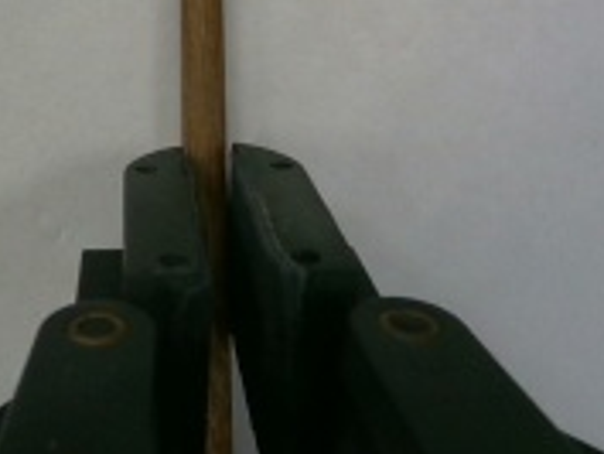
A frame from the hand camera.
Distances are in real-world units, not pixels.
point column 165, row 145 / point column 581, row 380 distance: 3 inches
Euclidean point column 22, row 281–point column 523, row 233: 3 inches
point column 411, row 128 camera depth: 5 inches
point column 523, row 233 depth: 5 inches
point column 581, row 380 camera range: 5 inches
